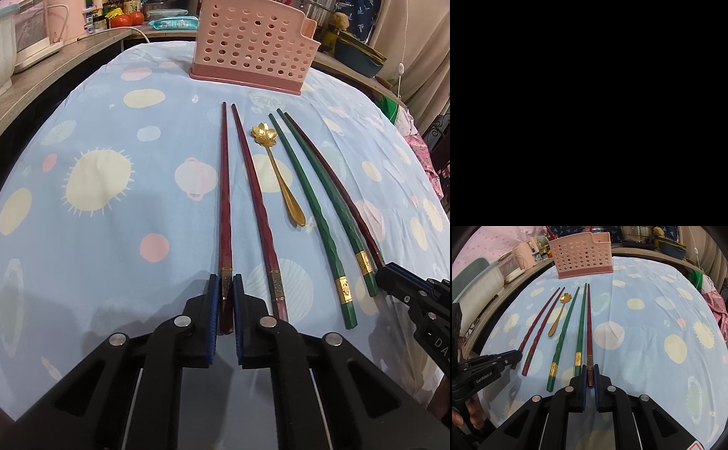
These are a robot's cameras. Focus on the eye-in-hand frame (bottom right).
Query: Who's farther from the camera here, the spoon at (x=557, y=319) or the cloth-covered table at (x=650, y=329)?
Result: The spoon
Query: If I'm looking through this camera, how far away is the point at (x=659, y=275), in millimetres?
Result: About 245 millimetres
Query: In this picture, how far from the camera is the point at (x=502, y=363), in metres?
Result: About 0.105 metres
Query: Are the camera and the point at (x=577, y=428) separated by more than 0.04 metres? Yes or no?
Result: Yes
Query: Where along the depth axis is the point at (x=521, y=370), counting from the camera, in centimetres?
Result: About 14.6 centimetres
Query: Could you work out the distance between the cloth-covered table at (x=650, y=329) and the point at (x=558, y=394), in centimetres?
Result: About 14.9 centimetres
